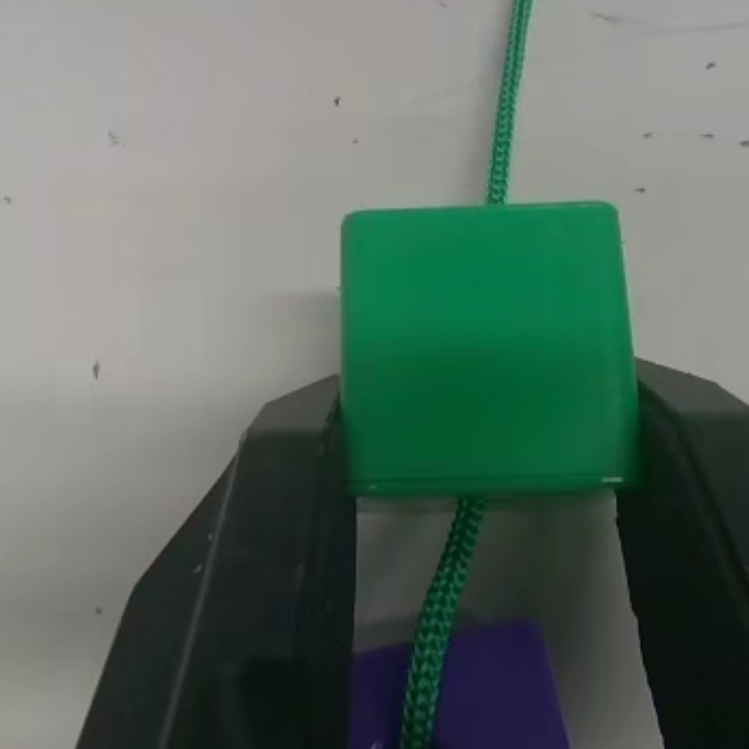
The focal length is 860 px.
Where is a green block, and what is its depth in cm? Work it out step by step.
Position in the image: (487, 354)
Edge pixels: (344, 356), (632, 345)
Size in pixels = √((632 - 344)² + (356 - 345)²) = 288 px
Actual size ≈ 2.8 cm
Depth = focal length · actual size / size in pixels = 860 · 2.8 / 288 = 8.4 cm
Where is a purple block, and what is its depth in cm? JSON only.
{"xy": [502, 743], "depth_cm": 8.6}
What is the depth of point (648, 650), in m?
0.08
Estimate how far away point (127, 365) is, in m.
0.12
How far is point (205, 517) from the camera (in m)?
0.07
